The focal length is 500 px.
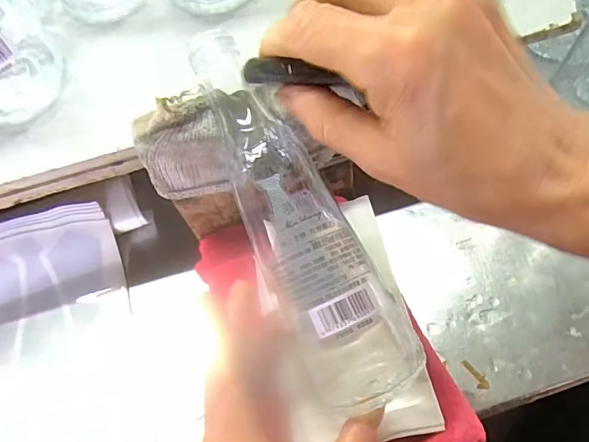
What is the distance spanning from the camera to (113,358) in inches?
14.48

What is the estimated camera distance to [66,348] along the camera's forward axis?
37.3 cm

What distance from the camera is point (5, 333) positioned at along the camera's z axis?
0.382 metres

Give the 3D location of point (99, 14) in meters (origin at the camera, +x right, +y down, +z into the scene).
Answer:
(-0.132, -0.141, 0.350)

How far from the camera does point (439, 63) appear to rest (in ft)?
0.495

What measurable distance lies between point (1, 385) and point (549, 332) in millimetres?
394

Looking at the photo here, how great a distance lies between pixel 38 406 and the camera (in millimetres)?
359

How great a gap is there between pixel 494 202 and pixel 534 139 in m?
0.025

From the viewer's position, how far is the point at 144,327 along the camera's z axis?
377 millimetres

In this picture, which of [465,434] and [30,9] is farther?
[30,9]

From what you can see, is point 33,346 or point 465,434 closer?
point 465,434

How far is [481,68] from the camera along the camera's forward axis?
0.158 metres

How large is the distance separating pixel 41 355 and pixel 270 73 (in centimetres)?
29.1

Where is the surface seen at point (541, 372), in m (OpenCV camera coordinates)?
(0.171, 0.104, 0.330)

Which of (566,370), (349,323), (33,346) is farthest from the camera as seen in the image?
(33,346)

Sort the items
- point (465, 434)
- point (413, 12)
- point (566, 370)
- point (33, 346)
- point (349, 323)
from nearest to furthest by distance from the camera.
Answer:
1. point (413, 12)
2. point (349, 323)
3. point (465, 434)
4. point (566, 370)
5. point (33, 346)

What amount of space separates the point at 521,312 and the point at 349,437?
18.1cm

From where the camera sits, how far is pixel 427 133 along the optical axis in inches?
6.38

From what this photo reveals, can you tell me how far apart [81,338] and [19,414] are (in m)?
0.062

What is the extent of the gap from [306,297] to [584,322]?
22.6cm

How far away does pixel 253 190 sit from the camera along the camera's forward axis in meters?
0.293

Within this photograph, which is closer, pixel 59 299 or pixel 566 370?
pixel 566 370

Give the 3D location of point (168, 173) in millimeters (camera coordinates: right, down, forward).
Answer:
(-71, -27, 288)
